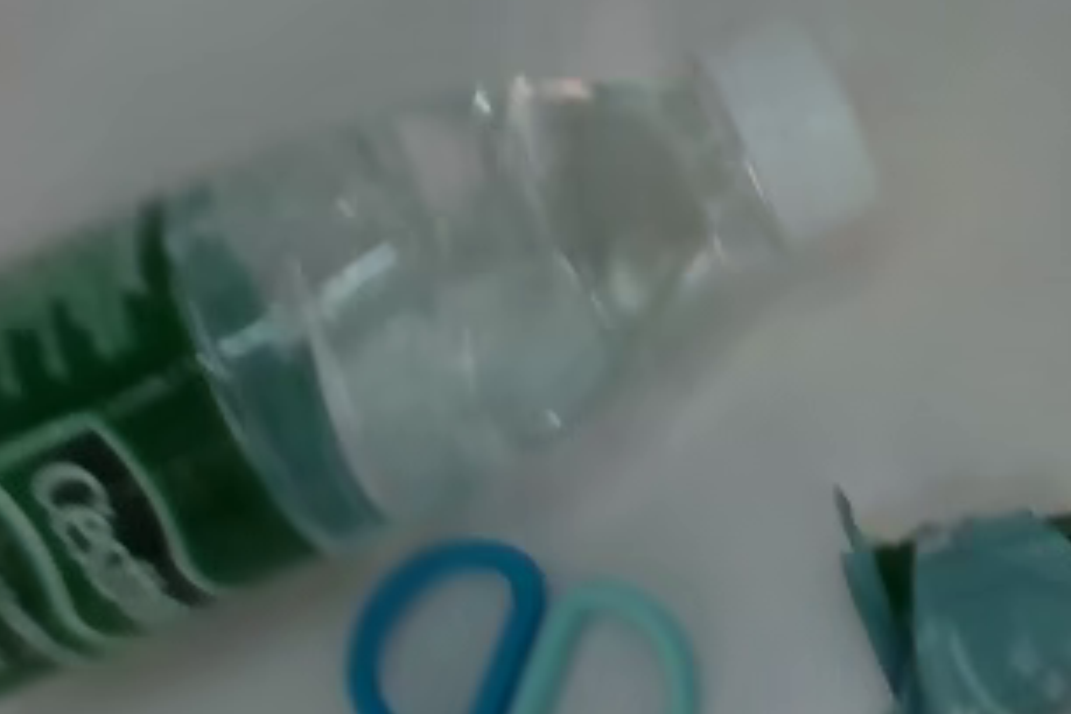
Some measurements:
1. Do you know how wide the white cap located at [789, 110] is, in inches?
About 0.7 in across.
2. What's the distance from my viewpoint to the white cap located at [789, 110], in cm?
31.6 cm from the camera.
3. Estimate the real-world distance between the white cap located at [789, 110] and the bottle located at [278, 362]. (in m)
The distance is about 0.083 m.
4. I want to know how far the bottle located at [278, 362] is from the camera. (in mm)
Roughly 292 mm.
